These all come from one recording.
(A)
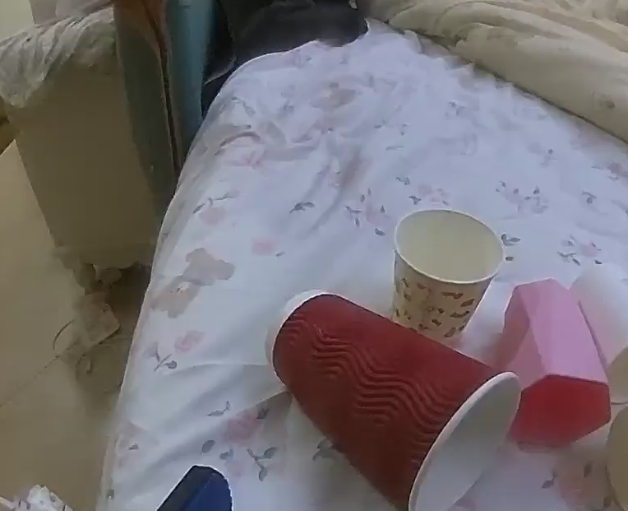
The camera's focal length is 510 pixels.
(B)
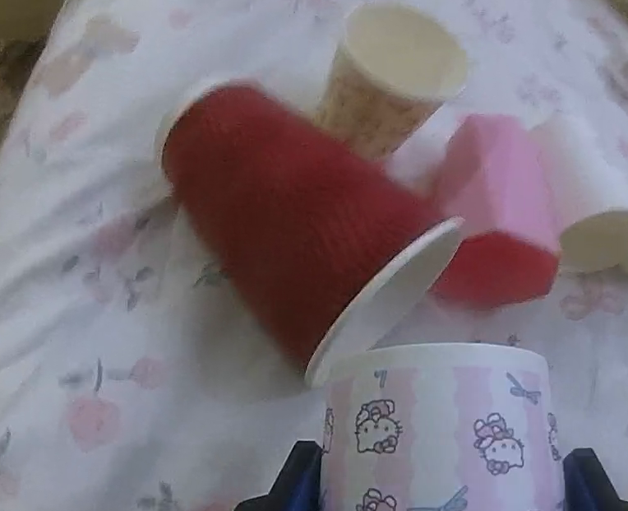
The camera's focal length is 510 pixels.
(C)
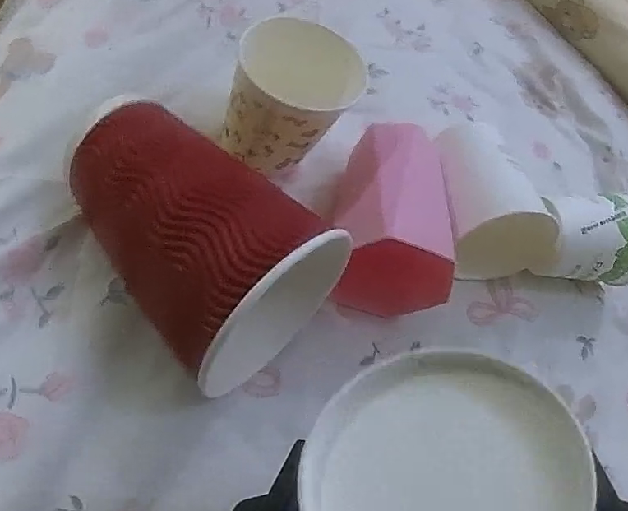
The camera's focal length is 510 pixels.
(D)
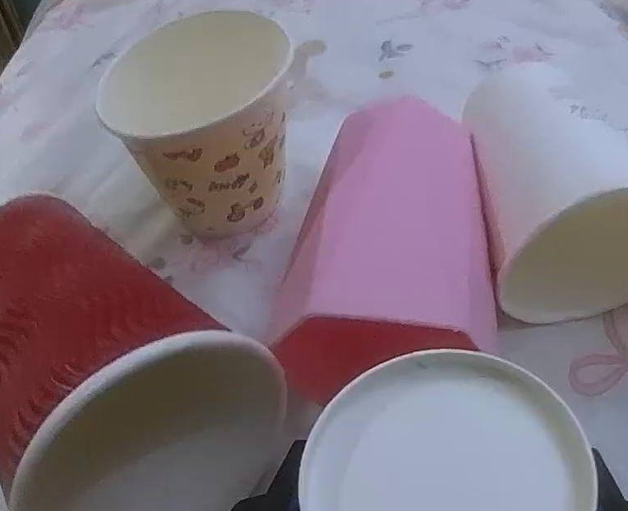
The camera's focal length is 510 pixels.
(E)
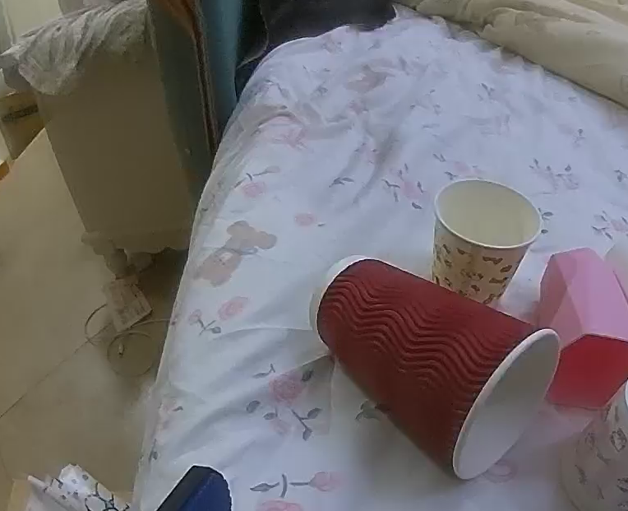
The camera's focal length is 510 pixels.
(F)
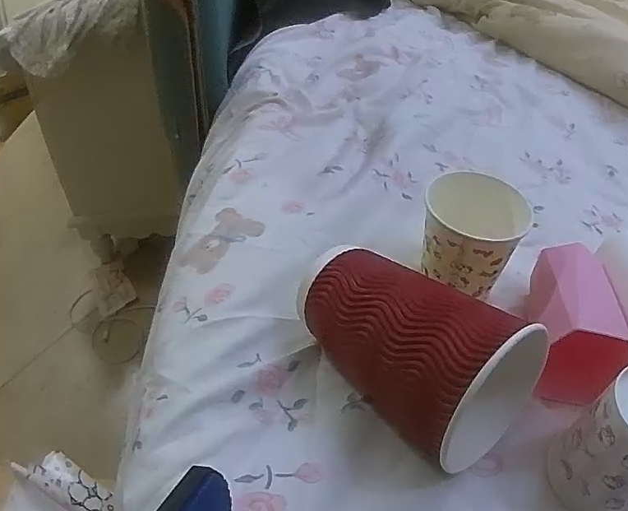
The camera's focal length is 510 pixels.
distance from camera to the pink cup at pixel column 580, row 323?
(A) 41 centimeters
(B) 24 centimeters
(B) 24 centimeters

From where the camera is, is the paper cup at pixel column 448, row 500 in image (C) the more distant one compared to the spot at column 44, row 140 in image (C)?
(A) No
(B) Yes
(A) No

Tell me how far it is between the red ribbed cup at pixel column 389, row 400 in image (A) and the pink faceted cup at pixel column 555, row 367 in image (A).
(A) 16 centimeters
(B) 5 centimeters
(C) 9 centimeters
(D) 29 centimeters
(C) 9 centimeters

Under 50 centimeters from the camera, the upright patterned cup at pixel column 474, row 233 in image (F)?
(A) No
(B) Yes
(B) Yes

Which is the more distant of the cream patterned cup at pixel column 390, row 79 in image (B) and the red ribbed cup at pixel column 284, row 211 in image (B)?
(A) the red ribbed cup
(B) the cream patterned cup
(B) the cream patterned cup

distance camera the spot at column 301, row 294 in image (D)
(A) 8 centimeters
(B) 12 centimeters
(B) 12 centimeters

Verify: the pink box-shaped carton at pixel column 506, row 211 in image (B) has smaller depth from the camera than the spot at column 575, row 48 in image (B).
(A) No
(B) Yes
(B) Yes

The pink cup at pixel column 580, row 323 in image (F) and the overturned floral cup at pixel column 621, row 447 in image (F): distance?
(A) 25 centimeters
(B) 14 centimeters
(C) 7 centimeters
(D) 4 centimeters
(C) 7 centimeters

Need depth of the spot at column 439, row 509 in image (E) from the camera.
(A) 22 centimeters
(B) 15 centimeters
(A) 22 centimeters

